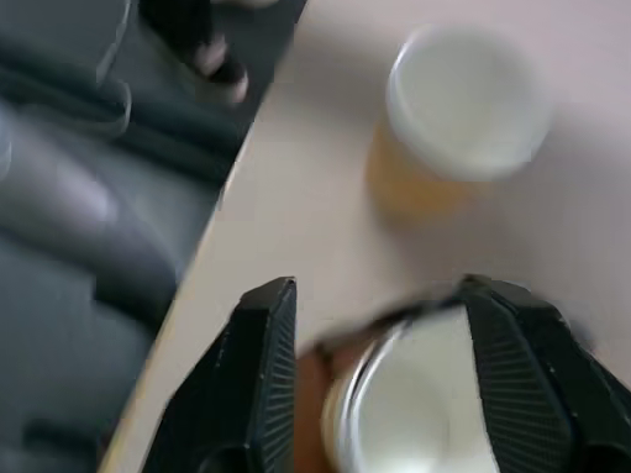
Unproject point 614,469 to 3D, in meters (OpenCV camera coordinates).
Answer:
(0.036, 0.028, 0.057)

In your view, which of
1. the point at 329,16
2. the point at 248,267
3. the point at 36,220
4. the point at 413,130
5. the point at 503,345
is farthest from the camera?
the point at 36,220

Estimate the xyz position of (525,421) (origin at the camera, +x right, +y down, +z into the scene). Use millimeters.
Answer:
(30, 27, 69)

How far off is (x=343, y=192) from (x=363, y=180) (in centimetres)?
1.4

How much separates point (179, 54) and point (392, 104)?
3.282 feet

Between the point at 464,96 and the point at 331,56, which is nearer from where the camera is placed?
the point at 464,96

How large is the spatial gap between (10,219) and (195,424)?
1.289 feet

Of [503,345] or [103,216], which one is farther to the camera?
[103,216]

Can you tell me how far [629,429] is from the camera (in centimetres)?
5.8

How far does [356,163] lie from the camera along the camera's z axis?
0.950ft

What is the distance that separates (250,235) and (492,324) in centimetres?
19.7

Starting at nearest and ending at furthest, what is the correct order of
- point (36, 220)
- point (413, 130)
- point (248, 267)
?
point (413, 130), point (248, 267), point (36, 220)

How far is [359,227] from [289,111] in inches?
3.22

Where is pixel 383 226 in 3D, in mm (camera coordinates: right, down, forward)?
(39, -6, 280)

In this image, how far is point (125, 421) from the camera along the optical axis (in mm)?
229

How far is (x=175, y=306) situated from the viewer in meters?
0.248

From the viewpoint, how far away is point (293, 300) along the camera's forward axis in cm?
9.4

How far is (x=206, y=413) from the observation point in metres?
0.062

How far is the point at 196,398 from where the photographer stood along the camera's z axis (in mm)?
64

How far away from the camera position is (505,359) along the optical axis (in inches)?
2.96

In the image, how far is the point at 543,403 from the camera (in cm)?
6.3

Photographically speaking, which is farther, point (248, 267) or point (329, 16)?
point (329, 16)
